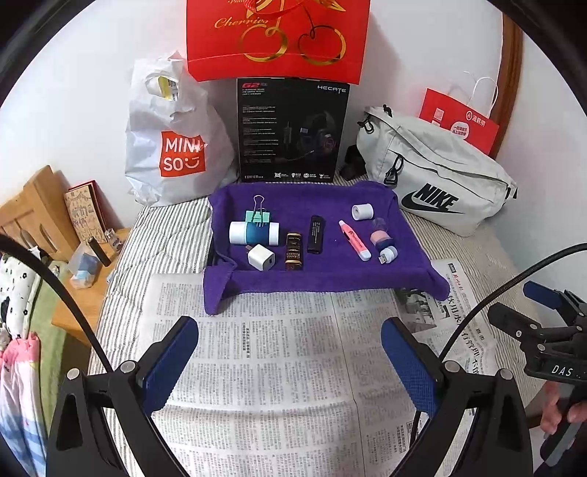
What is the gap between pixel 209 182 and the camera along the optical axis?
409mm

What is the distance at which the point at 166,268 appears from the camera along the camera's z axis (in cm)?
32.2

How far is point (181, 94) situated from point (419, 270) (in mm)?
429

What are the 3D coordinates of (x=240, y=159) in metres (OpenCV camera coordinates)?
(-0.101, -0.197, 0.429)

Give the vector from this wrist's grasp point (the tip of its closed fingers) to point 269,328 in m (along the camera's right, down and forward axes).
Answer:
(-0.026, 0.058, 0.142)

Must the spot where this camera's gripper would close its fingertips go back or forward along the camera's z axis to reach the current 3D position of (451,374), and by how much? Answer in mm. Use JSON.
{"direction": "back", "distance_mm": 73}

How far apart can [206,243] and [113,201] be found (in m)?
0.49

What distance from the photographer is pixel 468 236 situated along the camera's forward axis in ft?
1.37

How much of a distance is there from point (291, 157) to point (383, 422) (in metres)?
0.48

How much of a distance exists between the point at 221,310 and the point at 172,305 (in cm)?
7.3

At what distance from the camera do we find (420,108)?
1.401 feet

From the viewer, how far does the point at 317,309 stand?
293 mm

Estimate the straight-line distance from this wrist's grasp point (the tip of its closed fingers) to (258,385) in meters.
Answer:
0.15

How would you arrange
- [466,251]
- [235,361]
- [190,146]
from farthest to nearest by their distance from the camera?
[466,251]
[190,146]
[235,361]

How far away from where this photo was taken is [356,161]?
50.9 centimetres

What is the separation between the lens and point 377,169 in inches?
16.43

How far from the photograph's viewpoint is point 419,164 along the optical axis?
0.37m

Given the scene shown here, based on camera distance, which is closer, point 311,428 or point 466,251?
point 311,428

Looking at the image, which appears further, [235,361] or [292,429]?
[235,361]

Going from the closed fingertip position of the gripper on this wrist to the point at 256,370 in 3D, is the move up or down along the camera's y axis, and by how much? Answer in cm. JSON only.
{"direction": "down", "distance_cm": 9.9}

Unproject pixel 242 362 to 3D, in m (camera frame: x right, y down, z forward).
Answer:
(-0.056, 0.127, 0.239)

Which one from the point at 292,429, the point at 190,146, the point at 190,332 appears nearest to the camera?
the point at 190,332

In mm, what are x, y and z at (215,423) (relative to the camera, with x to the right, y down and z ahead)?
(-81, 184, 184)

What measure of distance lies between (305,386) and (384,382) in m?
0.10

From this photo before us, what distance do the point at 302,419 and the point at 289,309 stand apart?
14.3 centimetres

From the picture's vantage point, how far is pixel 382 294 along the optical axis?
12.27 inches

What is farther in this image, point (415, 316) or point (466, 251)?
point (466, 251)
